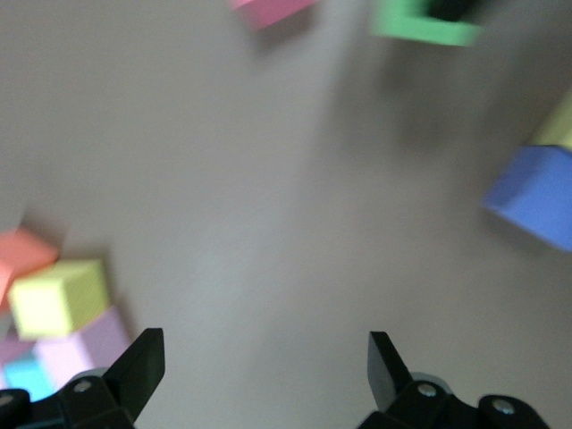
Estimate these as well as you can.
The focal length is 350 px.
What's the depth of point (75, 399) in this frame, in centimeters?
Approximately 9.8 cm
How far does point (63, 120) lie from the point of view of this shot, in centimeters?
Approximately 37.0 cm
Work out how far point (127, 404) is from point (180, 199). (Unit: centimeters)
Approximately 27.3 cm
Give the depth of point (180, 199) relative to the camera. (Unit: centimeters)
Approximately 37.0 cm
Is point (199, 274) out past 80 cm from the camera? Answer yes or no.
No
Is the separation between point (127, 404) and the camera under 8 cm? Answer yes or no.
No
